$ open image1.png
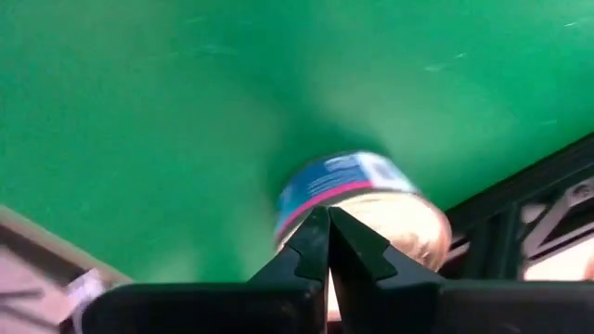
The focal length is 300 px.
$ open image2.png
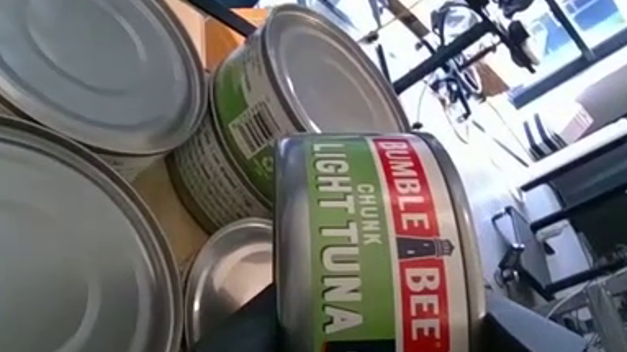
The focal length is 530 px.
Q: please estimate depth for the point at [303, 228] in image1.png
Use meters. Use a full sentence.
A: The depth of the point at [303, 228] in image1.png is 0.085 m.
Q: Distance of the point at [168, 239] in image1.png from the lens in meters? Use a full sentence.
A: The z-distance from the camera to the point at [168, 239] in image1.png is 0.168 m.
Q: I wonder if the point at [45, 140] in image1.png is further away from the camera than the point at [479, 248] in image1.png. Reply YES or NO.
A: NO
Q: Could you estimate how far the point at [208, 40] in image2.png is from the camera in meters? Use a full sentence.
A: The estimated depth of the point at [208, 40] in image2.png from the camera is 0.263 m.
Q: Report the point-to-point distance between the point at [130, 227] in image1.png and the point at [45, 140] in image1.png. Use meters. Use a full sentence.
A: The distance separating the point at [130, 227] in image1.png and the point at [45, 140] in image1.png is roughly 0.057 m.
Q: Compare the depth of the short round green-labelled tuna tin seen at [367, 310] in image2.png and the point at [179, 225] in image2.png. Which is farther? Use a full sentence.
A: Between the short round green-labelled tuna tin seen at [367, 310] in image2.png and the point at [179, 225] in image2.png, the more distant from the lens is the point at [179, 225] in image2.png.
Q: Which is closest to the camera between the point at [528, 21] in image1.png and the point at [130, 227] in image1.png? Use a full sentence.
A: Depth-wise, of the point at [528, 21] in image1.png and the point at [130, 227] in image1.png, the nearer is the point at [528, 21] in image1.png.
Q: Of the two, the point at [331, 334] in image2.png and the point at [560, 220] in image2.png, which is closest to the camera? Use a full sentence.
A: Between the point at [560, 220] in image2.png and the point at [331, 334] in image2.png, the nearer to the camera turns out to be the point at [331, 334] in image2.png.
